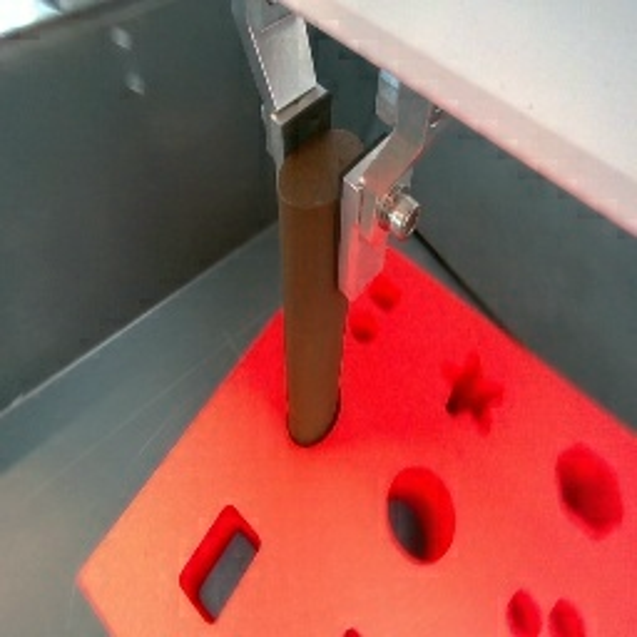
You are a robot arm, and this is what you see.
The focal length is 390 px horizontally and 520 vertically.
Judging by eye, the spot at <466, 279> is 0.324 meters from the camera.
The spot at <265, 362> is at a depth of 0.232 meters.
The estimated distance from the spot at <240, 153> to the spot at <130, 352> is 0.140 meters.
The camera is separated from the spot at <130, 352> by 0.285 meters.
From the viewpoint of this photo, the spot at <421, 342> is 0.244 meters away.
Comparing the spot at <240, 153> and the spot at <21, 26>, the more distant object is the spot at <240, 153>.
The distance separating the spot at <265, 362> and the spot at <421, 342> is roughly 0.098 meters.
